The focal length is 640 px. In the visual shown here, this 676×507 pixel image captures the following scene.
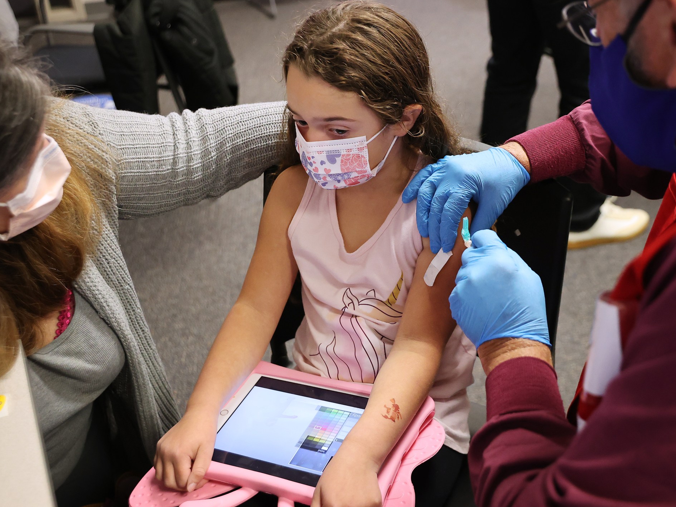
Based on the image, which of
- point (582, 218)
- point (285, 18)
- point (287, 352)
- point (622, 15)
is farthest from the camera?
point (285, 18)

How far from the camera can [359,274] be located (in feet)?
4.02

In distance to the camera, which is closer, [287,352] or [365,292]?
[365,292]

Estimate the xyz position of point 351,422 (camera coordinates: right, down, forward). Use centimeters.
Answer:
(2, 28, 108)

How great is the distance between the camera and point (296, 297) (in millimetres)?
1404

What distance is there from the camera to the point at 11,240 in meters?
1.07

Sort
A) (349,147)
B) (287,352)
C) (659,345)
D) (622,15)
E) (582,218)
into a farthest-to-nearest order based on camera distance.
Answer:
(582,218)
(287,352)
(349,147)
(622,15)
(659,345)

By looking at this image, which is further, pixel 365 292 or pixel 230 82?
pixel 230 82

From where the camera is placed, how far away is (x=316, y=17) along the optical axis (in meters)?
1.17

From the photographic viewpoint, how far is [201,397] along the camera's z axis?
1.16m

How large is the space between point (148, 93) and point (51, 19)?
274cm

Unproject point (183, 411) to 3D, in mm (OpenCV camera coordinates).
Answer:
(-482, 492, 2043)

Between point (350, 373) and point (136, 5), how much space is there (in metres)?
1.65

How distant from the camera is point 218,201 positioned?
3068 millimetres

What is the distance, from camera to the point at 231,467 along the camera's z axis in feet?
3.44

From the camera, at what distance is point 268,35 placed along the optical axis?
4653mm

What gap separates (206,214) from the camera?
2.99 m

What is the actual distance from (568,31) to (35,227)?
175 centimetres

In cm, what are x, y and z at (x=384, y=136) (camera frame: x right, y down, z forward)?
(8, -21, 115)

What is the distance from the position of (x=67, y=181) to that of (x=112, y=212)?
158 mm

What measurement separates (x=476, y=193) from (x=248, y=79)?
10.5ft

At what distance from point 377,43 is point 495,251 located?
0.42m

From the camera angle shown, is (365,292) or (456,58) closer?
(365,292)
